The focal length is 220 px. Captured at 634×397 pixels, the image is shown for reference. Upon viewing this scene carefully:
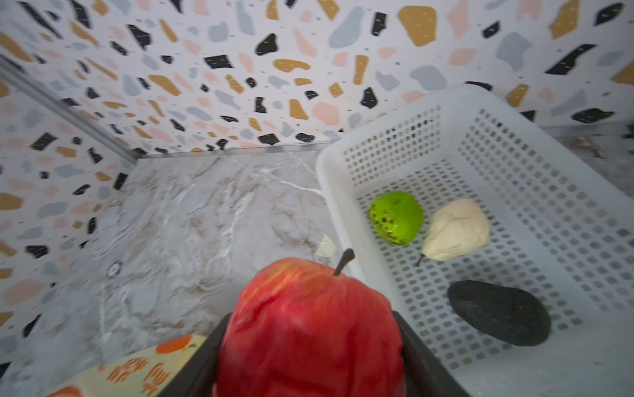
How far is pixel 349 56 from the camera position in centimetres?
35.7

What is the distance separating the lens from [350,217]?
1.062 ft

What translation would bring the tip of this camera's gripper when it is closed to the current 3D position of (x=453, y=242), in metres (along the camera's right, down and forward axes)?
(0.179, 0.004, 0.186)

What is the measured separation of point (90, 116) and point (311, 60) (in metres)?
0.673

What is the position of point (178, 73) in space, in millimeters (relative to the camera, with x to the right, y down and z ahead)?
(-272, -234, 450)

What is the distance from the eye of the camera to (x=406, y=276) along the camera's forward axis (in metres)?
0.324

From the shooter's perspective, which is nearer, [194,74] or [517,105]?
[517,105]

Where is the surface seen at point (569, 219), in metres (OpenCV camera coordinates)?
(0.287, 0.024, 0.247)

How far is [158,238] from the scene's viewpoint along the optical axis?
1.729ft

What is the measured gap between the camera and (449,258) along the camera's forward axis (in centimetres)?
30.2

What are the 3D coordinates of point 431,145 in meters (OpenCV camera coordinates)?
(0.205, -0.082, 0.382)

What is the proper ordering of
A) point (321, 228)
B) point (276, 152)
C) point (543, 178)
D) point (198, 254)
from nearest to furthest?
point (543, 178), point (321, 228), point (198, 254), point (276, 152)

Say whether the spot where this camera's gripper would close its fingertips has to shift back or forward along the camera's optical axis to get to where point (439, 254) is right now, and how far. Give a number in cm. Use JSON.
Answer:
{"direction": "forward", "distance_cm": 20.3}

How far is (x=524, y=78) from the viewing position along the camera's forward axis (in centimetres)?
32.8

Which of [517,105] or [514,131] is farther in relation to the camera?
[517,105]

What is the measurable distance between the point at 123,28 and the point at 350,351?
56.9cm

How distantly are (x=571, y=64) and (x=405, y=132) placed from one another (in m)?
0.222

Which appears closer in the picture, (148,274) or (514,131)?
(514,131)

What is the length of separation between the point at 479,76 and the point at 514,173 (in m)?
0.151

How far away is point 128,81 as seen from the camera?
19.41 inches

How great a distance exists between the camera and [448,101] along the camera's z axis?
1.097 feet

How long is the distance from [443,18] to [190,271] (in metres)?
0.579

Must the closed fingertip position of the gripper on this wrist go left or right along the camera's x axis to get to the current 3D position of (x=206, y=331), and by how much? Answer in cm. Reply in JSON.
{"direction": "left", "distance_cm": 18.3}

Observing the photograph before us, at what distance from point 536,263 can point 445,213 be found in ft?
0.418

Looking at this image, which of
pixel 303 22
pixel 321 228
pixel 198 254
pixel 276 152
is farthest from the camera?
pixel 276 152

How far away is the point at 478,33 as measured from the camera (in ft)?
0.971

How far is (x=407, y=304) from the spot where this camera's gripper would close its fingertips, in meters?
0.268
